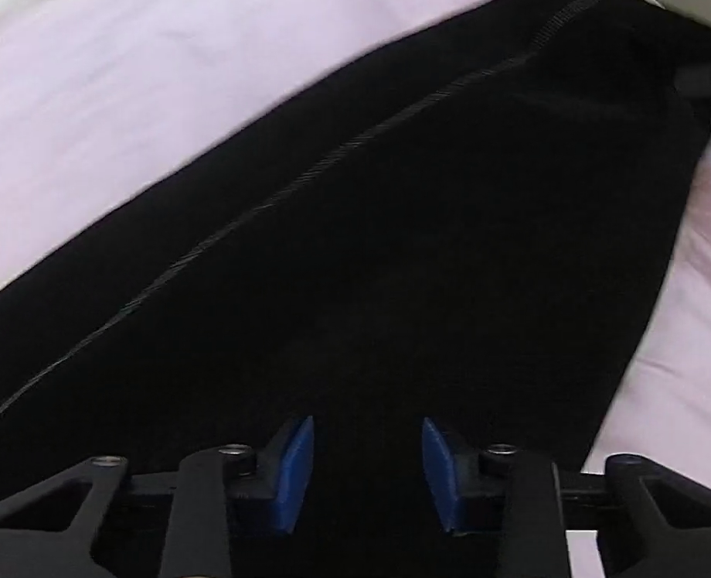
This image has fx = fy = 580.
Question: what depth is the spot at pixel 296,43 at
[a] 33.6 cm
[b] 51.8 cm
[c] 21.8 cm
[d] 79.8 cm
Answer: a

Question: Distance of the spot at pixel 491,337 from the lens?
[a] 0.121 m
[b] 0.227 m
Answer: b

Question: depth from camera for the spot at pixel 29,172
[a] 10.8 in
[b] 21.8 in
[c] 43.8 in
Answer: a

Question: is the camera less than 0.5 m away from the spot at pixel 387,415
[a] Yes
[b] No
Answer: a

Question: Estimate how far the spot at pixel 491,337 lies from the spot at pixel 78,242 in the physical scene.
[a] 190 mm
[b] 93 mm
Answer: a

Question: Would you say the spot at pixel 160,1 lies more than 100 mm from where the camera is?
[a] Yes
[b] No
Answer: a

